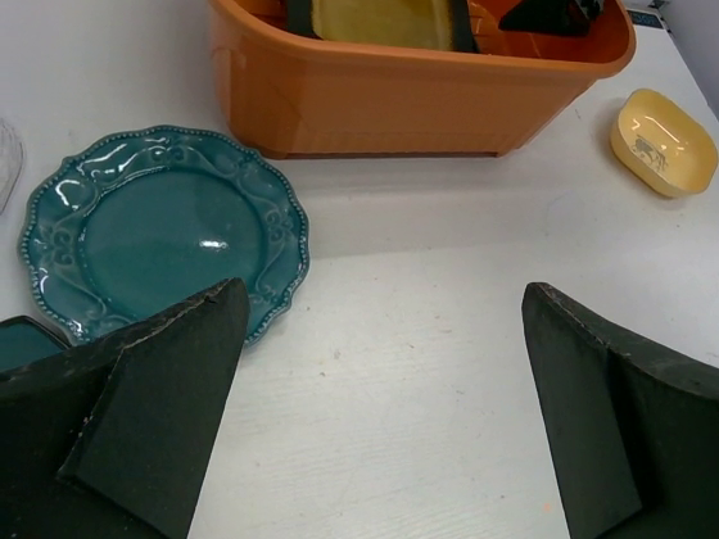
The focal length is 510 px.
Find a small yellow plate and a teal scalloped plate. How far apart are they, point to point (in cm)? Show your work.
Small yellow plate: at (664, 141), depth ~ 67.6 cm
Teal scalloped plate: at (164, 230), depth ~ 40.2 cm
Gap across the image ~ 55.8 cm
Depth gap = 67.6 - 40.2 = 27.4 cm
Straight-line distance = sqrt(gap across the image**2 + depth gap**2) = sqrt(55.8**2 + 27.4**2) = 62.2 cm
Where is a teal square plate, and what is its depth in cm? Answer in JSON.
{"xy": [19, 339], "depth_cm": 32.4}
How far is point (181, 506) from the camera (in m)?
0.108
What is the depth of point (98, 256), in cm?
37.5
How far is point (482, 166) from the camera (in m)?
0.556
